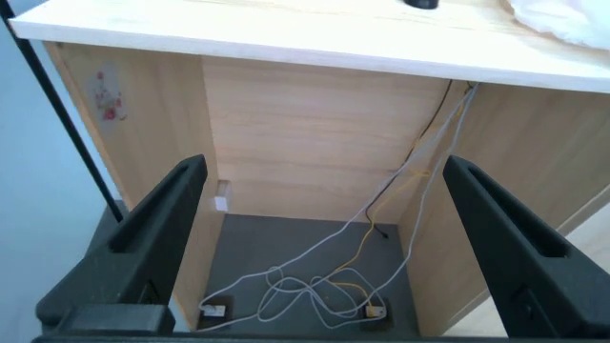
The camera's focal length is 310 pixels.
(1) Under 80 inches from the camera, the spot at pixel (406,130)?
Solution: Yes
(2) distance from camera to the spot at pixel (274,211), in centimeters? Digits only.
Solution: 128.6
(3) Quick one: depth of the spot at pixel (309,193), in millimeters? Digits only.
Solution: 1208
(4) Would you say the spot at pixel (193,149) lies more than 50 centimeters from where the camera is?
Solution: Yes
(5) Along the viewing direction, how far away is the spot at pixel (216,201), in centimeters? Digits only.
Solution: 111.0
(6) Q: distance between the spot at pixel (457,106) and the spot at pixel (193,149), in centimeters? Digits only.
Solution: 72.7
